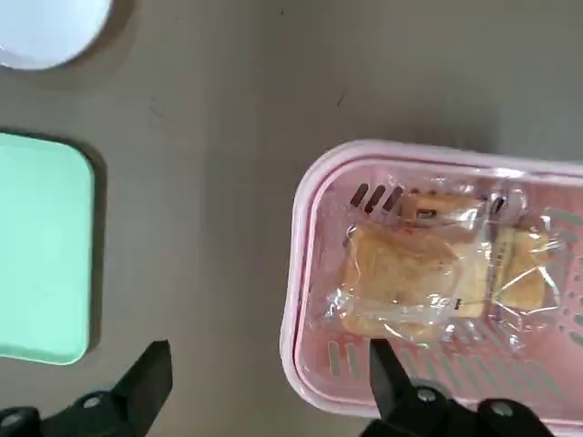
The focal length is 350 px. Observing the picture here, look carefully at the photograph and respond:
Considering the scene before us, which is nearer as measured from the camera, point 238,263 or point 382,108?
point 382,108

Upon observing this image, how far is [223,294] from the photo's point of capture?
407 millimetres

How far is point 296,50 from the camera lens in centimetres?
34.6

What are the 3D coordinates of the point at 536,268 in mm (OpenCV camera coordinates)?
(214, 42, 307)

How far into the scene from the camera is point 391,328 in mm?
284

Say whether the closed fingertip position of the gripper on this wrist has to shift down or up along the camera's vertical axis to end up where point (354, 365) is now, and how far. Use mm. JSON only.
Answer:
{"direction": "down", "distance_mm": 80}

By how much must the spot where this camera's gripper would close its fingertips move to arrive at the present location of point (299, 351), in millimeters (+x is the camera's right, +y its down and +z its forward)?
(13, 41, 101)

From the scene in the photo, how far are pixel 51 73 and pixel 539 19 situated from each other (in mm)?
484

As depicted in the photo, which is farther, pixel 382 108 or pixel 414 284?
pixel 382 108

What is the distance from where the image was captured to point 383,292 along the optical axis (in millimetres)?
269

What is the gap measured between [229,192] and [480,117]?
0.270 m

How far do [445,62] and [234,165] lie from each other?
9.26 inches

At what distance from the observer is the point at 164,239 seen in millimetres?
395

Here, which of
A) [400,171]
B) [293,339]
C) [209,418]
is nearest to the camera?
[400,171]

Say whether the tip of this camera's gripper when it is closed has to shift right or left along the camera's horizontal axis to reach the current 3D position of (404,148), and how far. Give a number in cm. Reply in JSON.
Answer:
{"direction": "right", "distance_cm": 7.6}

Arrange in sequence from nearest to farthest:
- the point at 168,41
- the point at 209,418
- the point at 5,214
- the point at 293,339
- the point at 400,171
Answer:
the point at 400,171 → the point at 293,339 → the point at 168,41 → the point at 5,214 → the point at 209,418

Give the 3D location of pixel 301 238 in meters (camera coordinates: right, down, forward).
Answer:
(0.005, 0.012, 0.227)

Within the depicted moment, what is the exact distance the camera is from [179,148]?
37.1cm

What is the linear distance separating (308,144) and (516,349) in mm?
279

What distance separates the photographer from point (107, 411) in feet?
0.310

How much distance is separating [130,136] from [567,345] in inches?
17.45

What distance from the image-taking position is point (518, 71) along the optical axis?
1.131ft

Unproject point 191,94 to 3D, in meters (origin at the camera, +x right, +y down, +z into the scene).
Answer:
(-0.103, -0.129, 0.359)

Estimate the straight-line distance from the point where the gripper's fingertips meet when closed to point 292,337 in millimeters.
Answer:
97

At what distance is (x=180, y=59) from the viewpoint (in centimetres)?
35.1

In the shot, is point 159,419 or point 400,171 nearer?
point 400,171

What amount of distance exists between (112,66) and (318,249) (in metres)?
0.282
